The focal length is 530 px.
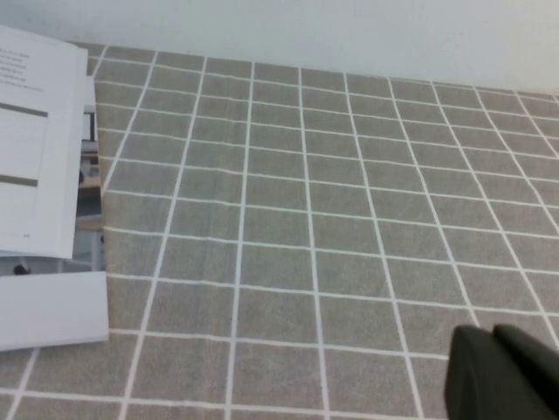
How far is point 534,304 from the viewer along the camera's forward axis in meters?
0.354

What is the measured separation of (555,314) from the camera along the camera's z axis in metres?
0.350

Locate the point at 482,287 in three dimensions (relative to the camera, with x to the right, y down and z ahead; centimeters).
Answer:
(13.7, 4.4, 35.8)

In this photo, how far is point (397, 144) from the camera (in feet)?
1.592

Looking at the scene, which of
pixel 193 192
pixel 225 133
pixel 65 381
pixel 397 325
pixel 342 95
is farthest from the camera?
pixel 342 95

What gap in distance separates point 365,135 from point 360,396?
0.273 metres

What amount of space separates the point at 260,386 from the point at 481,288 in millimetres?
172

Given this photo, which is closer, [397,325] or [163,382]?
[163,382]

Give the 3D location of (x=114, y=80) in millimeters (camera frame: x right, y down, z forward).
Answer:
(-151, -130, 493)

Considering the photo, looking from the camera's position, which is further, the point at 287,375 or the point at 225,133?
the point at 225,133

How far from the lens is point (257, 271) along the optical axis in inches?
13.25

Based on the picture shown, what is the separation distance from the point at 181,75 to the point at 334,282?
11.30 inches

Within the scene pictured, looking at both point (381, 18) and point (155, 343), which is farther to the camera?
point (381, 18)

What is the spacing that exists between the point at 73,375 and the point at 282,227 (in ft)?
0.547

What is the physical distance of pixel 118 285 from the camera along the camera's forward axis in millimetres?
310

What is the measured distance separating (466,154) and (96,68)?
35.5cm

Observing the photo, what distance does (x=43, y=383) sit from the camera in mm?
257

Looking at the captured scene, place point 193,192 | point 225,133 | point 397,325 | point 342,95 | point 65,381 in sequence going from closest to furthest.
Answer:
1. point 65,381
2. point 397,325
3. point 193,192
4. point 225,133
5. point 342,95

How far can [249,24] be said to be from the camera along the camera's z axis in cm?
54.1

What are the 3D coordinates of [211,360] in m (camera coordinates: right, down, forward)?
(-0.035, 0.074, 0.282)

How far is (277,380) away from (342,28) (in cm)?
39.8

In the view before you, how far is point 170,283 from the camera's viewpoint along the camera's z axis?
1.041 feet

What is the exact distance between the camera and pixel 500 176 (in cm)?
46.9
